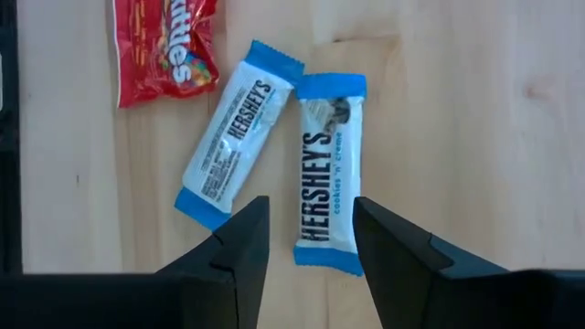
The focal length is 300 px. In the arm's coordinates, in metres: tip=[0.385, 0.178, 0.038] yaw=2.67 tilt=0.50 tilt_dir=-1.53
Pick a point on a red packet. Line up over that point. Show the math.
Red packet: pixel (163, 49)
Spot straight below the gripper: (330, 207)
Gap right in the image ≈ -0.083 m
Gap up in the image ≈ 0.080 m
Image right, in the arm's axes = (cos(yaw), sin(yaw)) = (cos(2.67), sin(2.67)) = (-0.891, 0.454)
Image up, in the arm's axes = (-sin(yaw), cos(yaw)) = (-0.454, -0.891)
Move = gap right × image right + gap up × image up = -0.083 × (-0.891, 0.454) + 0.080 × (-0.454, -0.891) = (0.038, -0.109) m
Goal = tip + move = (0.385, 0.178) + (0.038, -0.109) = (0.423, 0.069) m
Length of the move = √(0.038² + (-0.109)²) = 0.115 m
Lined up to begin with (within 0.02 m)? 0.115 ≥ 0.02, so no
